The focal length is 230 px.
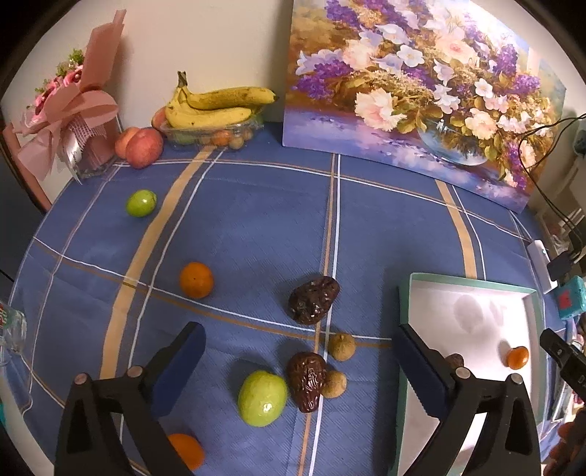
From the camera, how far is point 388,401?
173 mm

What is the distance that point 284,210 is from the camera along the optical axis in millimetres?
277

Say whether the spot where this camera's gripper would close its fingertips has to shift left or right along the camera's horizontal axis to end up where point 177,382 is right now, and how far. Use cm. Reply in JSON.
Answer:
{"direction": "left", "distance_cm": 4.8}

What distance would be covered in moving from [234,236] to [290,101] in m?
0.236

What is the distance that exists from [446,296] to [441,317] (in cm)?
3.0

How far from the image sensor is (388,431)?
156 mm

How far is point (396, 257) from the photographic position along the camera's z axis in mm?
252

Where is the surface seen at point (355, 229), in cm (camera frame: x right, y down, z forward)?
(7.3, -3.5, 26.8)

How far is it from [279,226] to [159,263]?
6.02 inches

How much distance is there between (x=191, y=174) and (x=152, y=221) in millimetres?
100

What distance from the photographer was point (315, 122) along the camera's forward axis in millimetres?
316

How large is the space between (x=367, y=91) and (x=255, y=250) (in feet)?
0.961

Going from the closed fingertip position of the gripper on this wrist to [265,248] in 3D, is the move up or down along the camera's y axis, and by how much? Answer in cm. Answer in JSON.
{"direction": "up", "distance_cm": 4.5}

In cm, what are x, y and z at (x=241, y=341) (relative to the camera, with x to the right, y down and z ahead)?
(-5.2, 7.9, 19.8)

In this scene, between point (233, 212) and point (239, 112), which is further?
point (239, 112)

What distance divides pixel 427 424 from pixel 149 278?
1.136 feet

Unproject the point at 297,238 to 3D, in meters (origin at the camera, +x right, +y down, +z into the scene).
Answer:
(0.001, -0.022, 0.257)

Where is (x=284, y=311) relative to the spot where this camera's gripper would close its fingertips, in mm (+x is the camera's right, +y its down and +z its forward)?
(-11, 18, 85)

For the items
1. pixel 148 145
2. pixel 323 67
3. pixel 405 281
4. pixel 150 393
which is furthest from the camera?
pixel 148 145

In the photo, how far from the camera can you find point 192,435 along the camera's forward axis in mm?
144

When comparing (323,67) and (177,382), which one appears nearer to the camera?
(177,382)

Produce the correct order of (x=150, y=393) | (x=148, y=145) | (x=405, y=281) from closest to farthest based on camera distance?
1. (x=150, y=393)
2. (x=405, y=281)
3. (x=148, y=145)

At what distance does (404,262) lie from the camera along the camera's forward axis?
0.816 ft

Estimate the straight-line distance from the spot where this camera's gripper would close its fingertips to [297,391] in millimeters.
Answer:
83

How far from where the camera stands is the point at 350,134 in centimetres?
32.4

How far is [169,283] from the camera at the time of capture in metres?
0.220

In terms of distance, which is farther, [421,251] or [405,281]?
[421,251]
